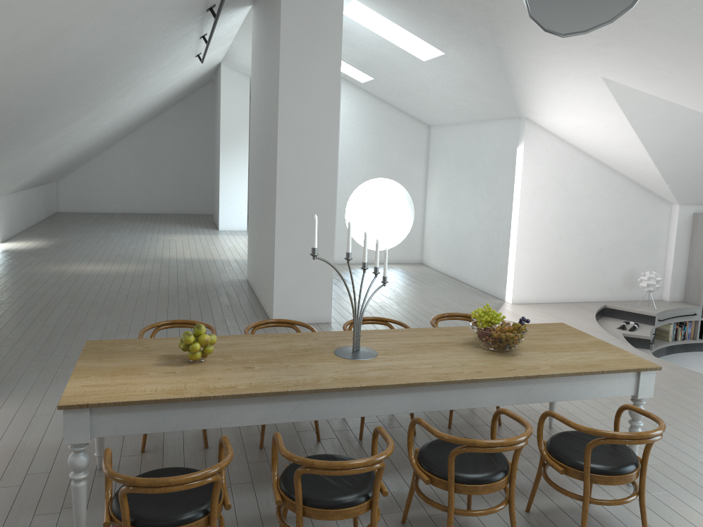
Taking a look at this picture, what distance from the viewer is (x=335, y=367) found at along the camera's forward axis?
3.54 m

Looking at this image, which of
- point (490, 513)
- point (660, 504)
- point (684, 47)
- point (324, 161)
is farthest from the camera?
point (324, 161)

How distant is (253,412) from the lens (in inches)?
125

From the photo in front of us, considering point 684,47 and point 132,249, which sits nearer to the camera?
point 684,47

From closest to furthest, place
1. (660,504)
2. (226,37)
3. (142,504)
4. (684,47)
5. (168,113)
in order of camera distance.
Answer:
(142,504) → (660,504) → (684,47) → (226,37) → (168,113)

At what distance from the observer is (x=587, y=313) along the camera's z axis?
28.1 feet

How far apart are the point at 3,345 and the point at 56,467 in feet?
9.20

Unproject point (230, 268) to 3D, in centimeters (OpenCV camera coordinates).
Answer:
(-207, 9, 1068)

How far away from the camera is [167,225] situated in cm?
1644

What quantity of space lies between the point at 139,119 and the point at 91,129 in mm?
4864

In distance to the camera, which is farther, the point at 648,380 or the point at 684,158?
the point at 684,158

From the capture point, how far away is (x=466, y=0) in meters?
5.79

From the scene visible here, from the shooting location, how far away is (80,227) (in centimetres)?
1528

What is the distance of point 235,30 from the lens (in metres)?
10.8

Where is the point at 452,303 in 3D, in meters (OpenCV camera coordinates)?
(1.42, 0.56, 8.80)

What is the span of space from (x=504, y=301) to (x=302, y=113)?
4.12 m

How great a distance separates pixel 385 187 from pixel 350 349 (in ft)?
50.4

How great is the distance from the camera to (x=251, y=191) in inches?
366

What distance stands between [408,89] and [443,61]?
2029mm

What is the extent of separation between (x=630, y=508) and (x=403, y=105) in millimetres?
8440

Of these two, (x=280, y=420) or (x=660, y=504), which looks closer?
(x=280, y=420)

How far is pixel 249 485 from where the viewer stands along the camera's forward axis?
3.80 meters

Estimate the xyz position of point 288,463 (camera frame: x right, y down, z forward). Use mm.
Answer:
(-405, 1288, 4080)
